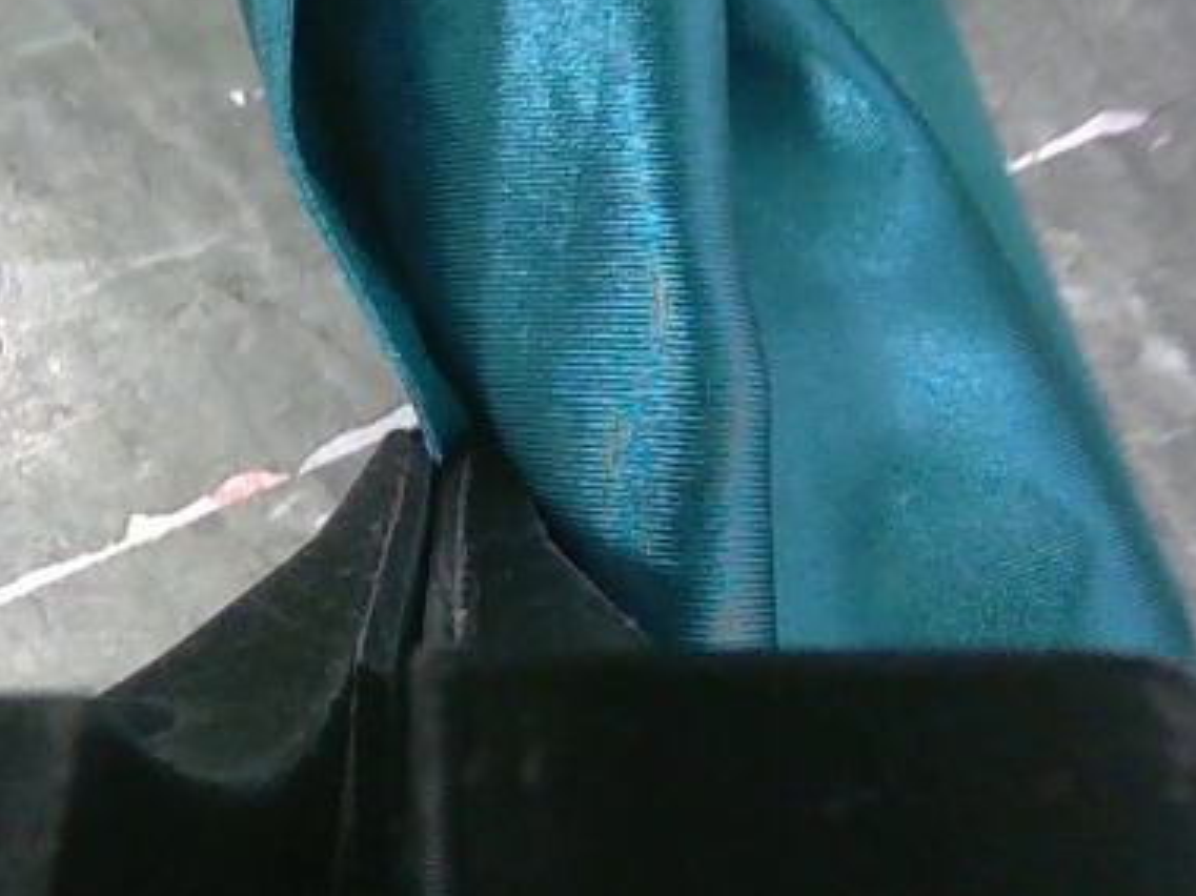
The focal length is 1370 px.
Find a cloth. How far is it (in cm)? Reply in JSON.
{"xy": [629, 115], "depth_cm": 15.2}
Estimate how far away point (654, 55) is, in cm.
15.3
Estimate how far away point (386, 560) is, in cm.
10.5
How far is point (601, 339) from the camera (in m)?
0.150
